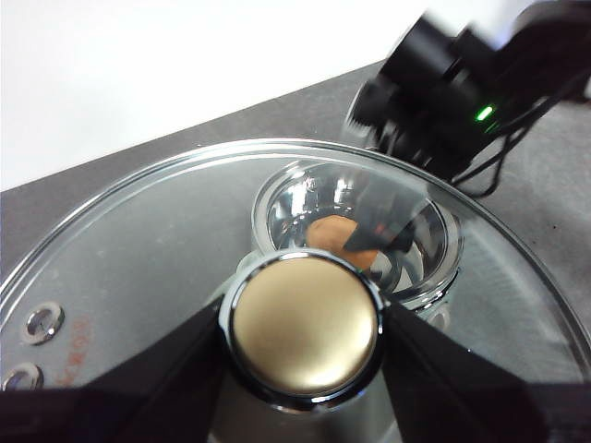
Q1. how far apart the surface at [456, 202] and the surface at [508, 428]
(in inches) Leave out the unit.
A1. 6.0

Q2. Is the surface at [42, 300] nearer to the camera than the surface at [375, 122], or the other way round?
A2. surface at [42, 300]

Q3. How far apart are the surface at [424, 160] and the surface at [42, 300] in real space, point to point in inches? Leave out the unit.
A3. 11.3

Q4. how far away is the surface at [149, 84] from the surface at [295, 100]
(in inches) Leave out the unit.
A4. 11.4

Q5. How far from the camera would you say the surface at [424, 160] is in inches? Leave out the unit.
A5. 13.9

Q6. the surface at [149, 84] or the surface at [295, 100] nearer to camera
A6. surface at [149, 84]

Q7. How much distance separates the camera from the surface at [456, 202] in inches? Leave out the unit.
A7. 7.9

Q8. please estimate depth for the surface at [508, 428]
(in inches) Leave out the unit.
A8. 2.4

